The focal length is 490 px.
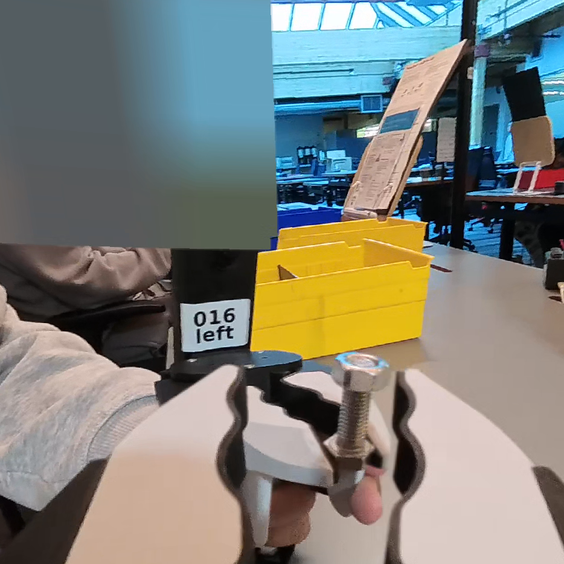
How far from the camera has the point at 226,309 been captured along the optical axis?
283mm

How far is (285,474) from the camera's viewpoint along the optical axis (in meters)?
0.16

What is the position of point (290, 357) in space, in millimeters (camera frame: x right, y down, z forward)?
(6, 44, 266)

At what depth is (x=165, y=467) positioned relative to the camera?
0.09 meters

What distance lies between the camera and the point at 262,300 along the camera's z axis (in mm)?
545

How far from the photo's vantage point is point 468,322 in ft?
2.20

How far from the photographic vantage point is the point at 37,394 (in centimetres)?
36.0

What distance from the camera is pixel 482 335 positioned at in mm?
613

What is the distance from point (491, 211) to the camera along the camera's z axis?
10.220 ft

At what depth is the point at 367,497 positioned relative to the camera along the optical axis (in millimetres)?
186
